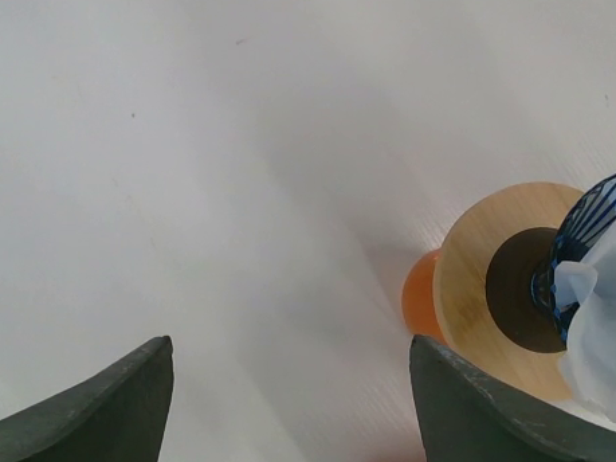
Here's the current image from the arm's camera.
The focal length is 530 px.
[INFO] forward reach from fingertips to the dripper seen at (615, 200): 2.8 in
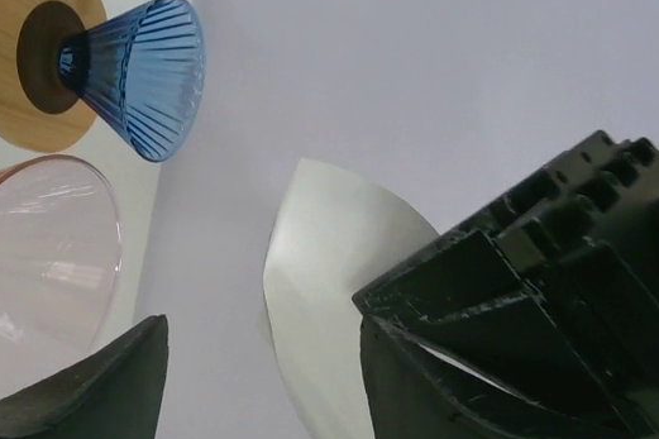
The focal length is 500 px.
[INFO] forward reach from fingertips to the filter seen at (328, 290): 1.1 in
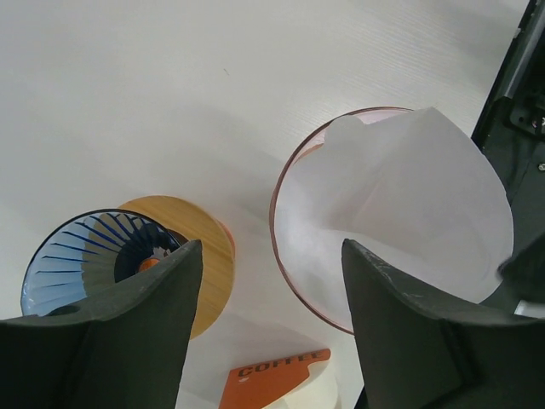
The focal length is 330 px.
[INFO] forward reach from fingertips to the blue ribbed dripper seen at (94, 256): 1.4 in
